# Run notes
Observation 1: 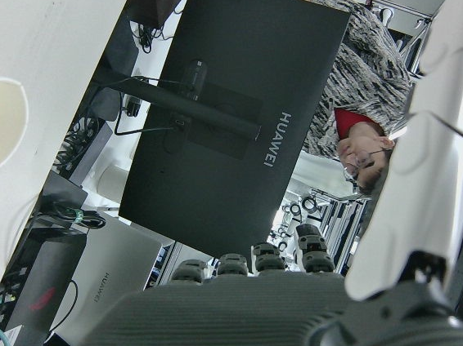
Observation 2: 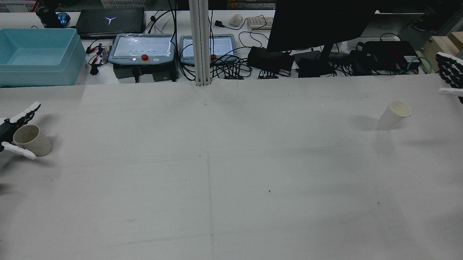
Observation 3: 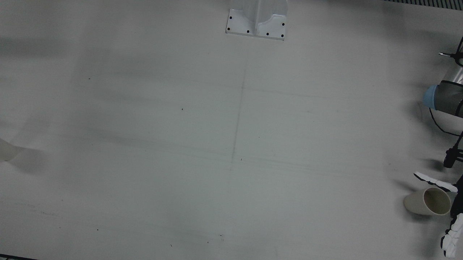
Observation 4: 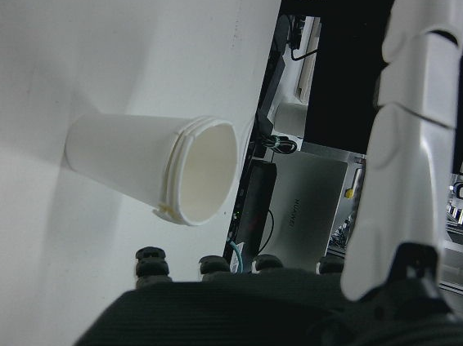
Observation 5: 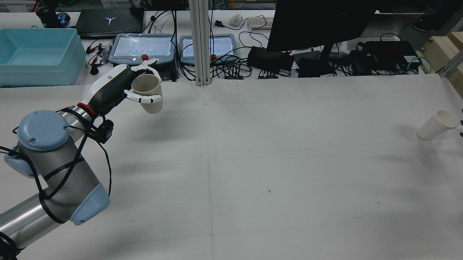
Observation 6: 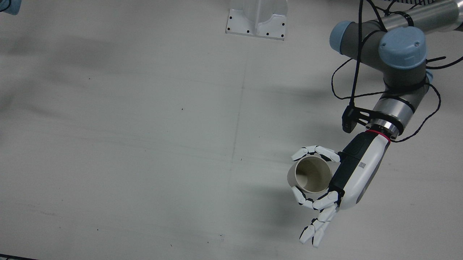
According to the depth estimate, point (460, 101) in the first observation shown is 7.8 centimeters from the camera.
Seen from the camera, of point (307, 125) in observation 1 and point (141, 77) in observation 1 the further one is point (141, 77) in observation 1.
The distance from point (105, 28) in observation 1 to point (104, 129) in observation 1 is 26.5 centimeters.
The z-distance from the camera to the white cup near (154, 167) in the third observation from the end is 24.0 centimeters.
